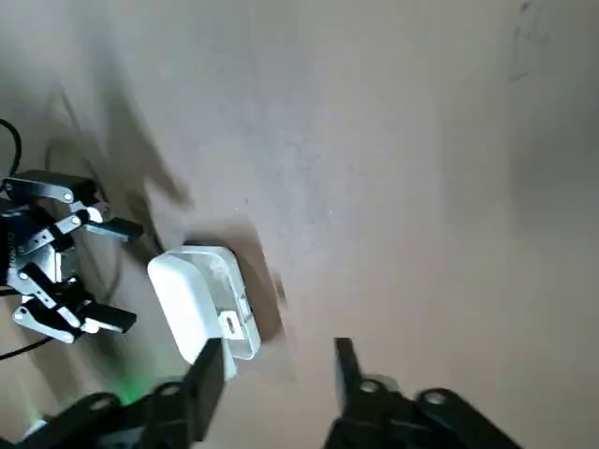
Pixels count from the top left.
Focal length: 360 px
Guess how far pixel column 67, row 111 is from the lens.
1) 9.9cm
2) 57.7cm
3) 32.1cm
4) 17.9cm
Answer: 3) 32.1cm
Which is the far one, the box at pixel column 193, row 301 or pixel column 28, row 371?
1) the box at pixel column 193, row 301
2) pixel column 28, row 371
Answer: 2) pixel column 28, row 371
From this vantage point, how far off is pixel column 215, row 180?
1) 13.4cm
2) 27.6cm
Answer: 2) 27.6cm
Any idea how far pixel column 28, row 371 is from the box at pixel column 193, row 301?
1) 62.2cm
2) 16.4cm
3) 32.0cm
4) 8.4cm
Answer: 1) 62.2cm
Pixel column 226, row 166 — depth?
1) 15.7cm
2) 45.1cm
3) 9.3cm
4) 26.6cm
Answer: 4) 26.6cm
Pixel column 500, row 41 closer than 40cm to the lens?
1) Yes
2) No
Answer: 1) Yes
